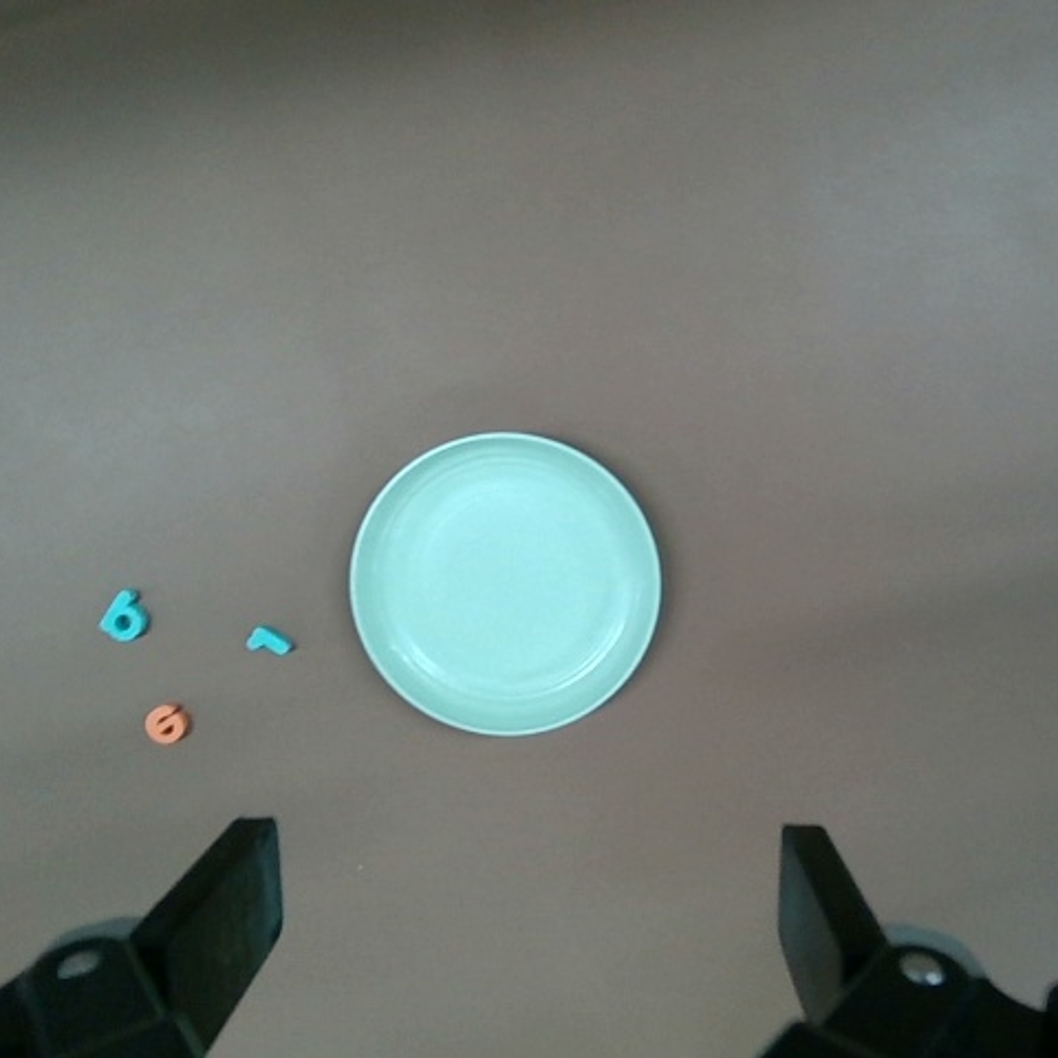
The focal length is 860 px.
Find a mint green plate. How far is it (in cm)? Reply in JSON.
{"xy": [508, 571], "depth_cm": 57.1}
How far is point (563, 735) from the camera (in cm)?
59.0
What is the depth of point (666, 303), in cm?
55.3
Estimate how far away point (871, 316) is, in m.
0.556
